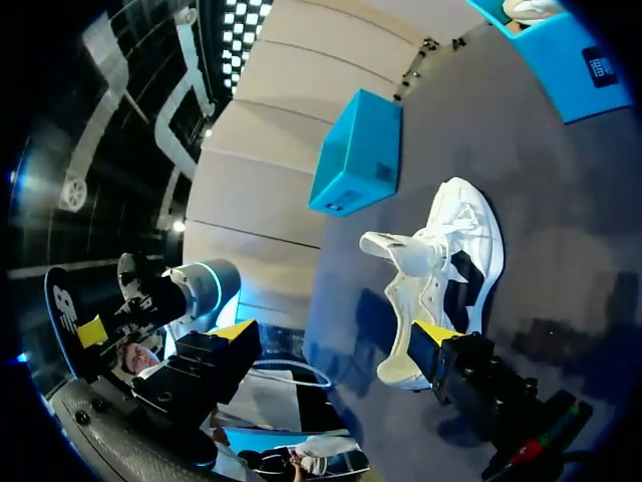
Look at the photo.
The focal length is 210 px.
nearest pick (the shoe seen at (446, 263), the point at (280, 198)): shoe seen at (446, 263)
additional distance the point at (302, 235) beyond the point at (440, 168) (inches): 64.4
true distance the shoe seen at (446, 263) to the point at (302, 235) (inches): 72.3
